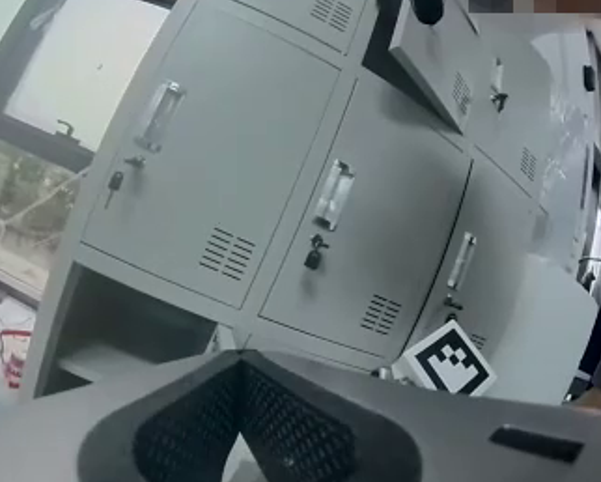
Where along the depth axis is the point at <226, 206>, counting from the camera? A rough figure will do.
~0.39 metres.
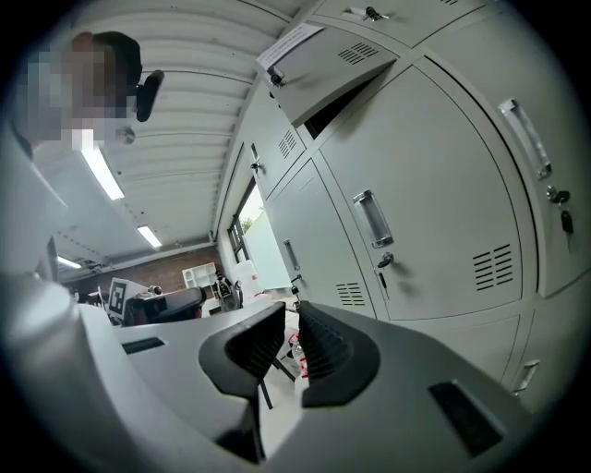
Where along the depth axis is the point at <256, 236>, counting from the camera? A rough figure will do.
~2.56 metres.
